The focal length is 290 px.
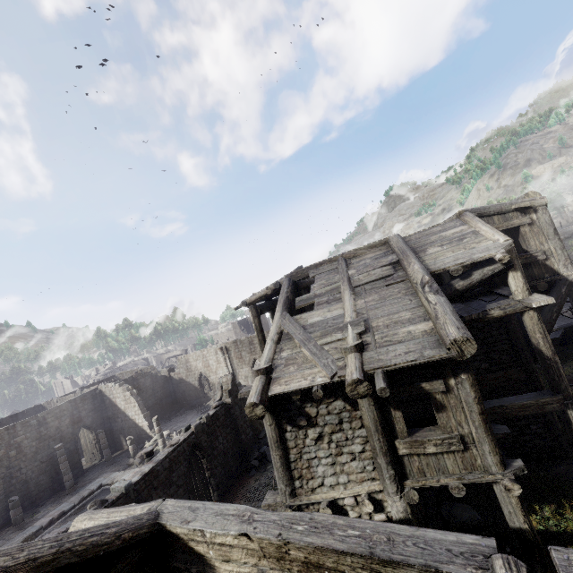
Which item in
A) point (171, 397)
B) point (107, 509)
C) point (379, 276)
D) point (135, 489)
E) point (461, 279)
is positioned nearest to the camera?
point (107, 509)

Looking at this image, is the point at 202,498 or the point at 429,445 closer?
the point at 429,445

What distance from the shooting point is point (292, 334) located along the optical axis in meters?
8.42

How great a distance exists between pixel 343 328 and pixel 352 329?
0.97 feet

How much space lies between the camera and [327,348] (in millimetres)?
7453

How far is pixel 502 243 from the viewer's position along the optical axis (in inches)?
315

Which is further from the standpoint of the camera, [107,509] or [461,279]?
[461,279]

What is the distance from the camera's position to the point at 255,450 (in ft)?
59.9

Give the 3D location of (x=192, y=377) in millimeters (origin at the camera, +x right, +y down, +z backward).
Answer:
(-12631, 12152, -38312)

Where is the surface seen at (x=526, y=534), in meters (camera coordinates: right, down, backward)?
(4.96, 5.11, -5.91)

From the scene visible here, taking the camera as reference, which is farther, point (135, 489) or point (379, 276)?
point (135, 489)

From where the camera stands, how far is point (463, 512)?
8852 millimetres

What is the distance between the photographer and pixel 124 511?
185 inches

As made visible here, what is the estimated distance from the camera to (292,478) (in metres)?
7.35

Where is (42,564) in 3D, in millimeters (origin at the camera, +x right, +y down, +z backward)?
(-2508, 2858, -2945)

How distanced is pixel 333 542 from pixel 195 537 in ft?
6.25

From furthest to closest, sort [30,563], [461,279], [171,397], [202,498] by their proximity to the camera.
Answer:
[171,397] → [202,498] → [461,279] → [30,563]

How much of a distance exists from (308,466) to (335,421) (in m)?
1.39

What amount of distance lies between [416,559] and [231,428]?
17691 mm

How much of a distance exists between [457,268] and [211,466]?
620 inches

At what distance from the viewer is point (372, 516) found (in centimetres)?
677

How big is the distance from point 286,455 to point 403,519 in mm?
2927

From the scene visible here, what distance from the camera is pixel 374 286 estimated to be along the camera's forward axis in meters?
9.02
